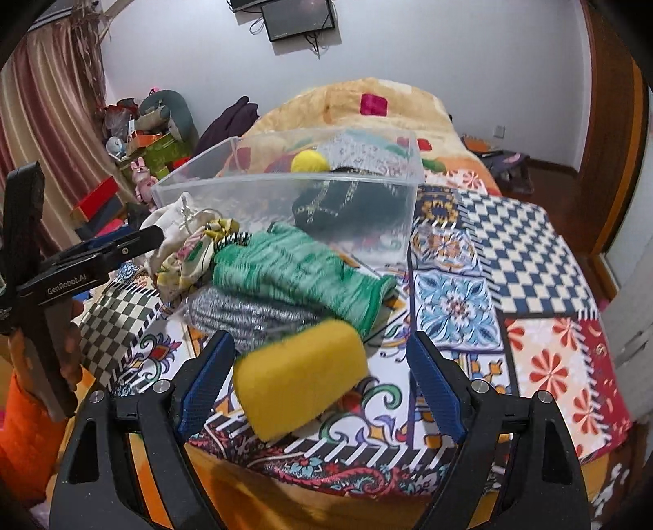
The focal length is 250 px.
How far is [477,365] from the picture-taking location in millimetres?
124

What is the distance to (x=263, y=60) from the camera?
114.5 centimetres

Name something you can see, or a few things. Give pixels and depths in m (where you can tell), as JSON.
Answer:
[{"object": "yellow rectangular sponge", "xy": [302, 379], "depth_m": 0.102}, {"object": "clear plastic bin", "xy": [285, 191]}]

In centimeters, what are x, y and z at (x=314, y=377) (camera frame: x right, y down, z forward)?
(-0.2, 4.7, 10.5)

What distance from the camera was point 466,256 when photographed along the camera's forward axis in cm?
19.2

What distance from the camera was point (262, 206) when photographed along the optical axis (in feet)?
0.641

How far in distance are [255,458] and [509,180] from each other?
163.0 centimetres

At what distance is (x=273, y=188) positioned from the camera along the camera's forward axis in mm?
179

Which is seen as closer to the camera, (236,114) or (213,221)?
(213,221)

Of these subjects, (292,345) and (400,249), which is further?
(400,249)

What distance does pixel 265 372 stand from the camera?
3.90 inches

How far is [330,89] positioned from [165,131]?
1394 mm

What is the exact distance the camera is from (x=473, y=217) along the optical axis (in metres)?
0.231

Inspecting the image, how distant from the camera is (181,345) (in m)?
0.161

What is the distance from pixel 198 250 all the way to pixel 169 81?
2.024 metres

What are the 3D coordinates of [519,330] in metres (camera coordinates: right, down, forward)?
(0.144, 0.043, 0.135)

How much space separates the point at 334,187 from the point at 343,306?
0.266 ft

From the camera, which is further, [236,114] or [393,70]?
[393,70]
